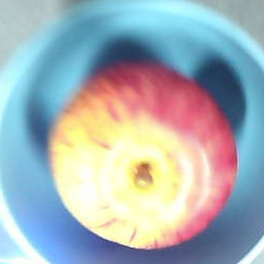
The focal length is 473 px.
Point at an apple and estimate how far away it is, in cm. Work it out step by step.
Location: (145, 154)
Endpoints: (67, 104), (220, 210)
Span in pixels = √((220 - 67)² + (210 - 104)²) = 186 px
Actual span ≈ 7.3 cm
Depth = focal length × actual span / span in pixels = 473 × 7.3 / 186 = 18.6 cm
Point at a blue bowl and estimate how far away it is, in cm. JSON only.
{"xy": [12, 169], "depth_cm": 20.1}
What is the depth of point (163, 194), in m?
0.182
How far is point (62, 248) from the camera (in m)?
0.204
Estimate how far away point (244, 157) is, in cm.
22.0
